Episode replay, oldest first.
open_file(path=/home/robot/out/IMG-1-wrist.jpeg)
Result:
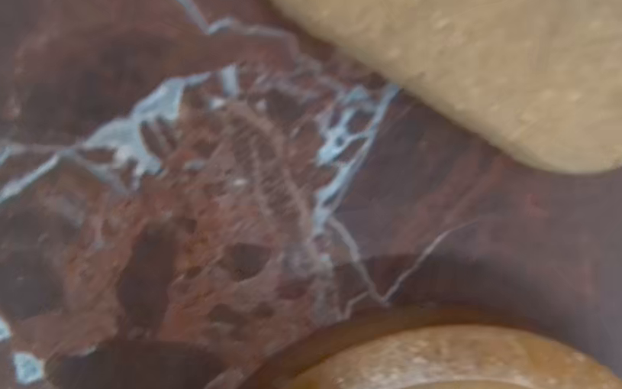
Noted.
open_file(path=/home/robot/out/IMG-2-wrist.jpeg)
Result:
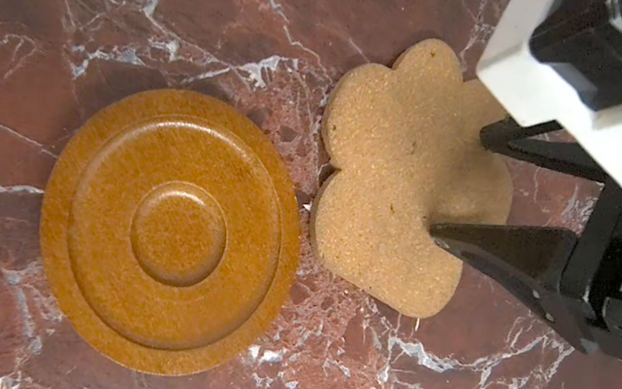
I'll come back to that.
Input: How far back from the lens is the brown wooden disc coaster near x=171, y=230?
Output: Around 209 millimetres
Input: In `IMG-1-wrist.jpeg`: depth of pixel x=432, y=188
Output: Around 103 millimetres
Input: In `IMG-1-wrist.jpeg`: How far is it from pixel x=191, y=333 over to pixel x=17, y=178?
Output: Around 41 millimetres
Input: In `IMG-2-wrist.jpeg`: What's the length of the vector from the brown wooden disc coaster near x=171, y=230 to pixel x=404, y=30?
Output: Around 152 millimetres
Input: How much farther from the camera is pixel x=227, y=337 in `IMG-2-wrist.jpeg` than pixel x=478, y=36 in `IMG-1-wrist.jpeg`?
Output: 118 millimetres
